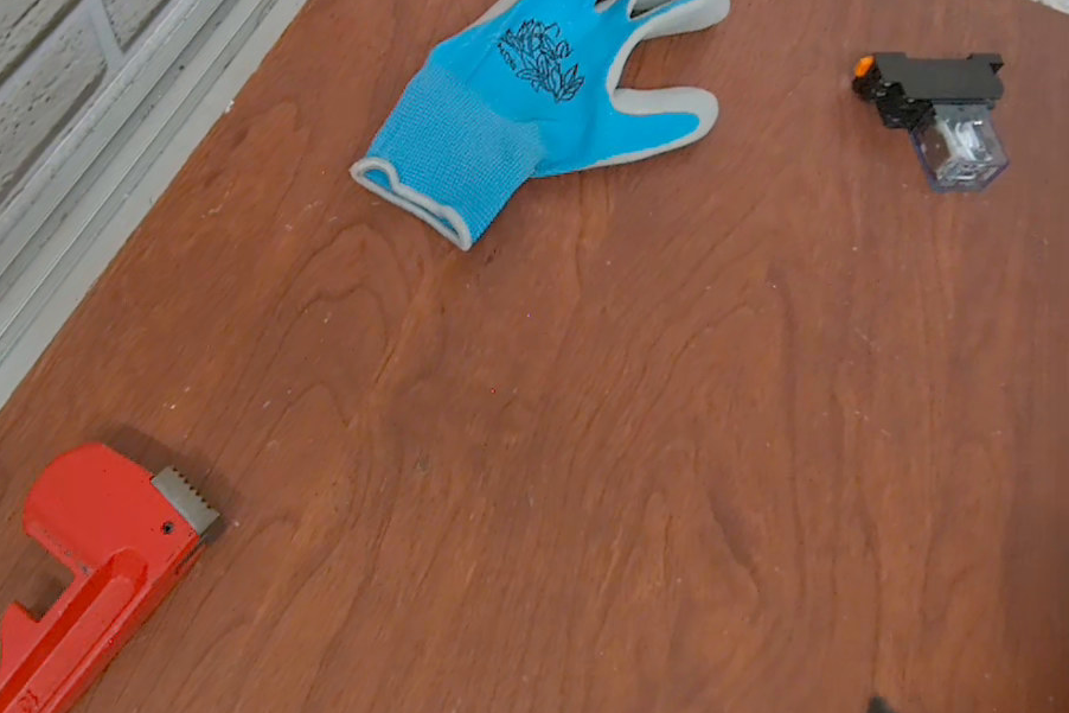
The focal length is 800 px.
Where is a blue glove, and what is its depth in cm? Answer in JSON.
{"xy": [509, 108], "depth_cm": 38.3}
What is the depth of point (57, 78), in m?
0.39
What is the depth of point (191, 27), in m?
0.46
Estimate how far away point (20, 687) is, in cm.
25.3
